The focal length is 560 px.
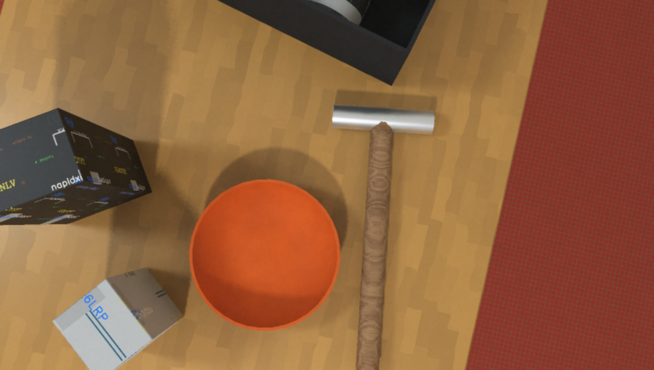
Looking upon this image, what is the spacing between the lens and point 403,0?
2.099 ft

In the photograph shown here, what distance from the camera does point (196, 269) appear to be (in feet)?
1.919

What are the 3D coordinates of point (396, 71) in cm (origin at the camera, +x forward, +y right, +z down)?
(57.8, 7.1, -11.7)

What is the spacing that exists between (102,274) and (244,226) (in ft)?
0.542

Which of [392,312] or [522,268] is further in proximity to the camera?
[522,268]

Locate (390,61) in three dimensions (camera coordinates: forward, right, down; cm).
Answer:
(55.7, 6.3, -12.3)

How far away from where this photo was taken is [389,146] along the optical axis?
61.1cm

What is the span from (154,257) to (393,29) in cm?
37.1

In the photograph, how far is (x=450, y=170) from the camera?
632mm

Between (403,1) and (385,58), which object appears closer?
(385,58)

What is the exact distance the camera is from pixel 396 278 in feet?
2.045

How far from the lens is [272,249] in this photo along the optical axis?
2.031 feet

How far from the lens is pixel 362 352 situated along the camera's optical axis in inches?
23.42

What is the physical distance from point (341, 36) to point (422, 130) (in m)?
0.138

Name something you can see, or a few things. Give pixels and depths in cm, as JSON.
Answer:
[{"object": "hammer", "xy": [376, 210], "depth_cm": 60.2}, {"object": "box", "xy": [65, 169], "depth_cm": 44.2}, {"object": "bowl", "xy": [264, 254], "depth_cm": 61.8}]

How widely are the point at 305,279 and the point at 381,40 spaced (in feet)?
0.870

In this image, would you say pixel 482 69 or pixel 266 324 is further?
pixel 482 69

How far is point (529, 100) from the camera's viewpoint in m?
1.604
